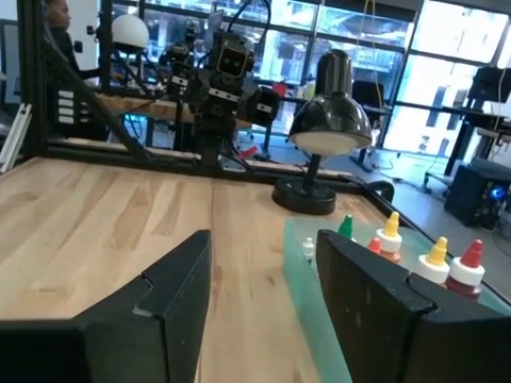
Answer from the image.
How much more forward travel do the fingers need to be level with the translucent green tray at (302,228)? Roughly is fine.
31 centimetres
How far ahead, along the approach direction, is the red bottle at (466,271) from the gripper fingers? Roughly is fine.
18 centimetres
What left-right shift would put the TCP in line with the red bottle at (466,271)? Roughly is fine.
20 centimetres right
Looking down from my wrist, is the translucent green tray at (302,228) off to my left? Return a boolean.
False
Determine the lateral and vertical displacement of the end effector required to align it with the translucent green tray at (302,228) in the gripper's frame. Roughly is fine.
7 centimetres right, 15 centimetres down
